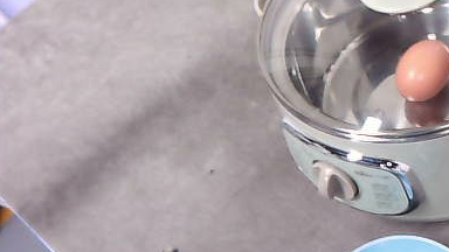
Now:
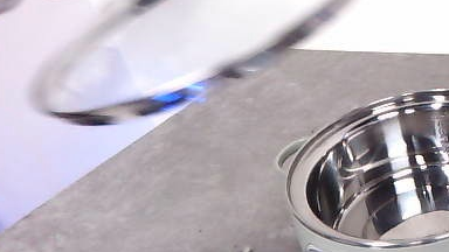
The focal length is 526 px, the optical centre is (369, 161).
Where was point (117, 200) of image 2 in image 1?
[103, 8]
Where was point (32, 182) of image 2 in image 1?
out of view
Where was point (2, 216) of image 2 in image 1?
out of view
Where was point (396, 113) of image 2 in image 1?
out of view
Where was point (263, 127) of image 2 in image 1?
out of view
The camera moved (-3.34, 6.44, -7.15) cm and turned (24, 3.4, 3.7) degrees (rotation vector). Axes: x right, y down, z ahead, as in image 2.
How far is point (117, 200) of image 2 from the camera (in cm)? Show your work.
In image 1: (103, 8)
Lens distortion: small
Without the rotation = (103, 8) rotated by (-24, -3.4, -3.7) degrees = (67, 250)
Parallax in x = 67 − 117 = -50 px
Pixels from centre = 67 − 369 = -302 px
Depth = (focal length × move right − pixels from centre × move ahead) ÷ parallax = (526 × (-3.34) − (-302) × (-7.15)) ÷ (-50) = (-1756.84 − 2159.3) ÷ (-50) = -3916.14 ÷ (-50) = 78.3 cm
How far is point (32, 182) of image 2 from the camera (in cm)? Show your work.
In image 1: out of view, so can't triangulate
Depth by eye ≈ 141.9 cm
